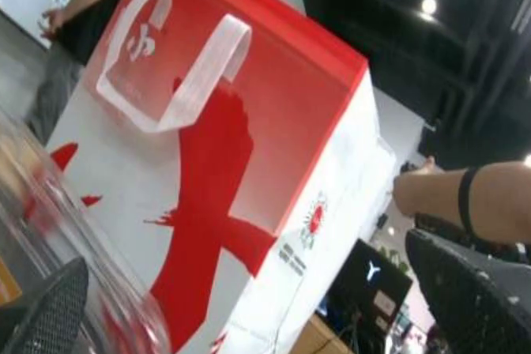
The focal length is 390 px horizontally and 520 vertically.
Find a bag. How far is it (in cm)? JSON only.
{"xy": [216, 139], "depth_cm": 33.3}
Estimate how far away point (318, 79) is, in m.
0.306
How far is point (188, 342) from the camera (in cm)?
32.2
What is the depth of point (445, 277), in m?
0.100
